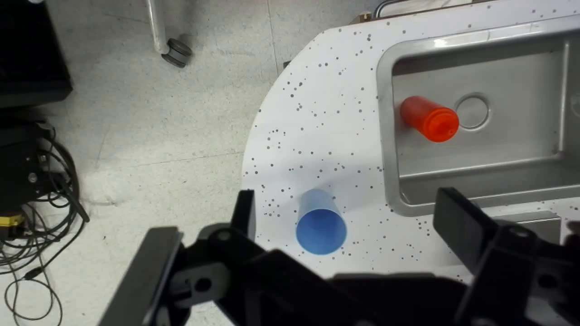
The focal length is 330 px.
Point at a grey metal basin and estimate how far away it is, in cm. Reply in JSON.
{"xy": [500, 73], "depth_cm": 38.9}
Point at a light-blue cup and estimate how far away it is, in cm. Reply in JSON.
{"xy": [321, 227], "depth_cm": 30.3}
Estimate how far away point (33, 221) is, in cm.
100.3
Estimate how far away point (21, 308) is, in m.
1.108
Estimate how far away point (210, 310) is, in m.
1.065
